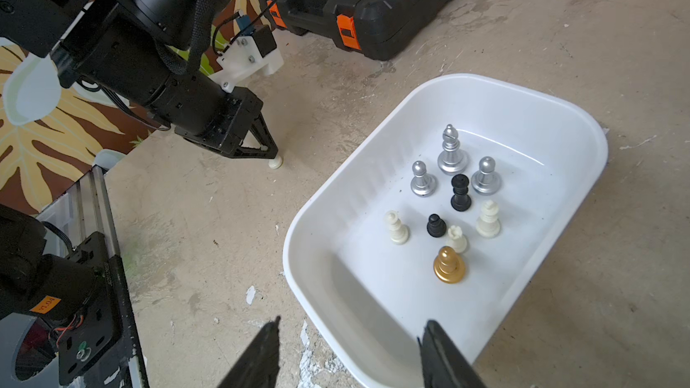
Question: What's the lateral misalignment of the gold pawn located at 448,263 relative to the jaws? Tell me briefly.
Answer: That's 80 mm right.

Question: What's the lateral misalignment of the orange sticker relative to the jaws? Tell me briefly.
Answer: That's 345 mm left.

Question: Tell me whether the jaws would still fall short of the gold pawn located at 448,263 once pushed 300 mm along their axis. (Y/N)
Answer: N.

